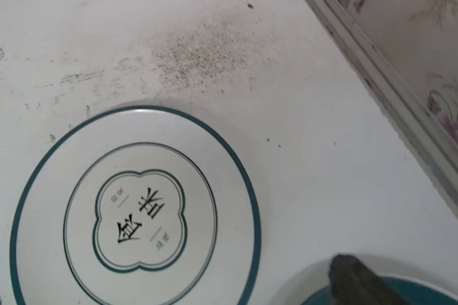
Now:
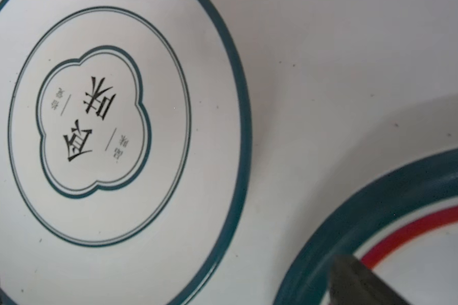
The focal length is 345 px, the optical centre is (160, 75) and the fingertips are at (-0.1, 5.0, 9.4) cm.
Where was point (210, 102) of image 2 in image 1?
[232, 225]
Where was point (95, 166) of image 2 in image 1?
[139, 250]
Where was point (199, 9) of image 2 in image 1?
[234, 168]
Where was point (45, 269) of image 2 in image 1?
out of view
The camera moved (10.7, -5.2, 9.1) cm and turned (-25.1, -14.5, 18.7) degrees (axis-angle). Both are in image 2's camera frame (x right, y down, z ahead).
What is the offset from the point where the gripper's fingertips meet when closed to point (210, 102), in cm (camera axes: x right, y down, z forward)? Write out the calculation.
Match in image 1: (232, 225)
Lens distortion: small
With the camera's turn undone = (232, 225) rotated by (25.1, 14.5, -18.7) degrees = (343, 28)
Shift in x = 343 − 210 = 133 px
Pixels from centre = 343 − 160 = 183 px
Depth = (focal length × move right − pixels from centre × move ahead) / shift = (345 × 10.7 − 183 × 9.1) / 133 = (3691.5 − 1665.3) / 133 = 2026.2 / 133 = 15.2 cm
Right of the camera = (x − centre x) × depth / focal length = (210 − 160) × 15.2 / 345 = 2.2 cm
Down from the camera = (y − centre y) × depth / focal length = (102 − 75) × 15.2 / 345 = 1.2 cm
From the fingertips = (right, down, depth) − fingertips = (2.2, 1.2, 15.2) − (-0.1, 5.0, 9.4) = (2.3, -3.8, 5.8) cm
Between the fingers? no
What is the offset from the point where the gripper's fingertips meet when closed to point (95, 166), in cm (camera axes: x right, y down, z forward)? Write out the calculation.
Match in image 1: (139, 250)
Lens distortion: small
With the camera's turn undone = (139, 250) rotated by (25.1, 14.5, -18.7) degrees = (254, 74)
Shift in x = 254 − 95 = 159 px
Pixels from centre = 254 − 160 = 94 px
Depth = (focal length × move right − pixels from centre × move ahead) / shift = (345 × 10.7 − 94 × 9.1) / 159 = (3691.5 − 855.4) / 159 = 2836.1 / 159 = 17.8 cm
Right of the camera ≈ -3.4 cm
Down from the camera ≈ 4.4 cm
From the fingertips = (right, down, depth) − fingertips = (-3.4, 4.4, 17.8) − (-0.1, 5.0, 9.4) = (-3.3, -0.6, 8.4) cm
Between the fingers? no
